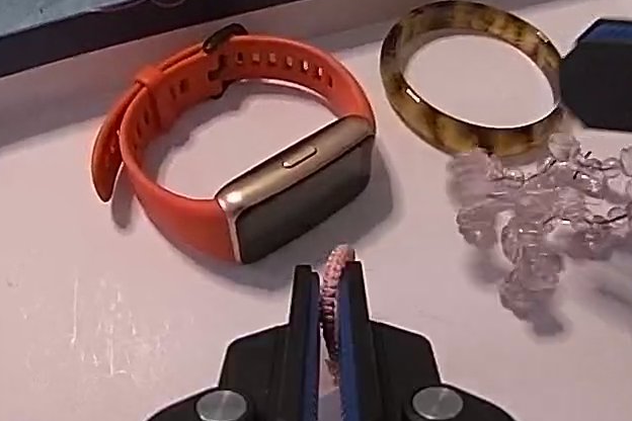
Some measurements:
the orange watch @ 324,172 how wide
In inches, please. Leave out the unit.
2.5

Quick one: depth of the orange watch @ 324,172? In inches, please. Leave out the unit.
5.7

